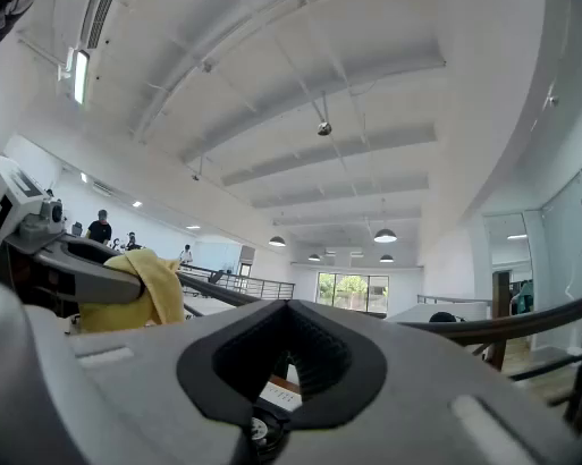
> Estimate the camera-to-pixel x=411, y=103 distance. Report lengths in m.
1.91 metres
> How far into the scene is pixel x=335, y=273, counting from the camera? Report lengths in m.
6.17 metres
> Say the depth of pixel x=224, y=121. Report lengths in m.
2.72 metres
